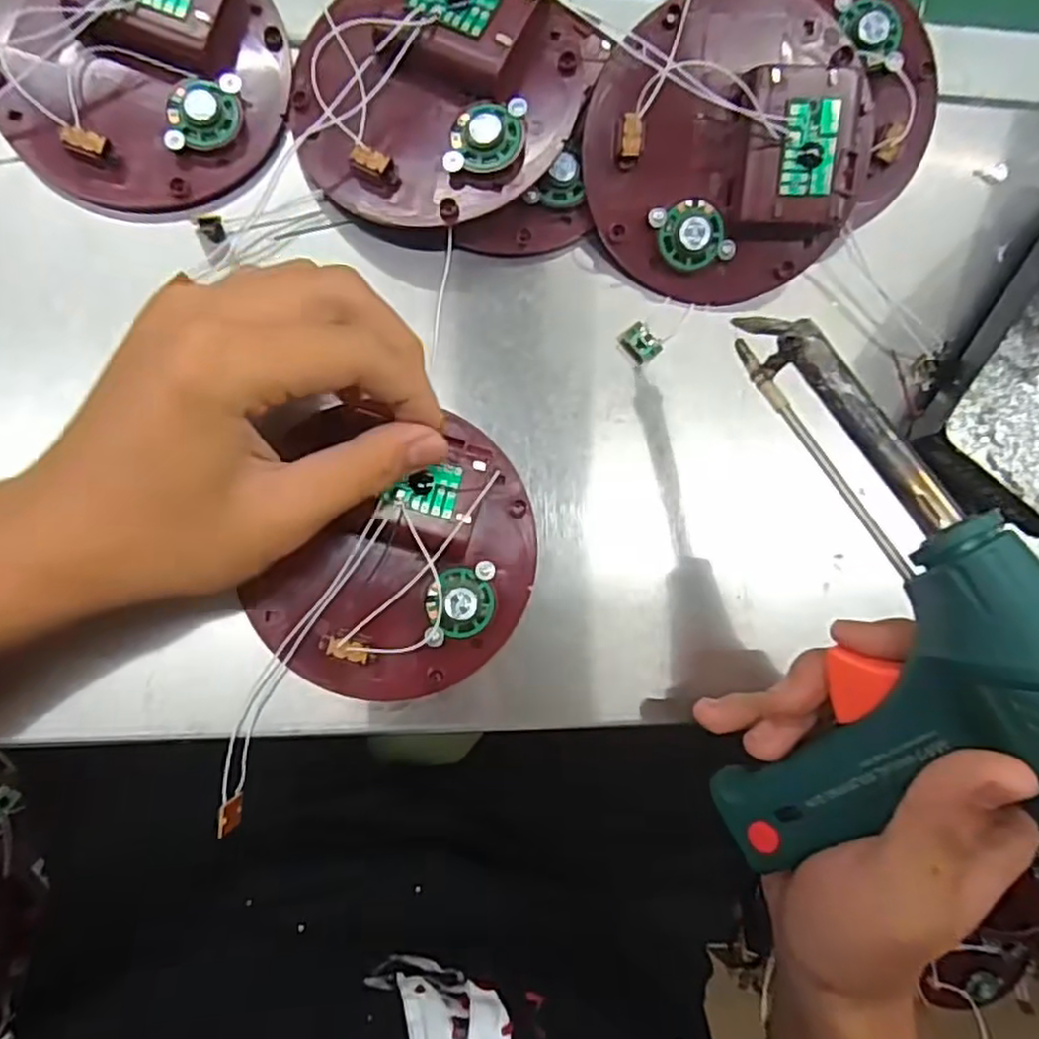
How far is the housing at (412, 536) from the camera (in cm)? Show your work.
Opposite edges: (237, 593), (532, 593)
Actual span ≈ 12.1 cm
Apparent span = 532 - 237 = 295 px
Focal length ≈ 700 px
Distance = focal length * actual span / apparent span = 700 * 12.1 / 295 = 28.7 cm
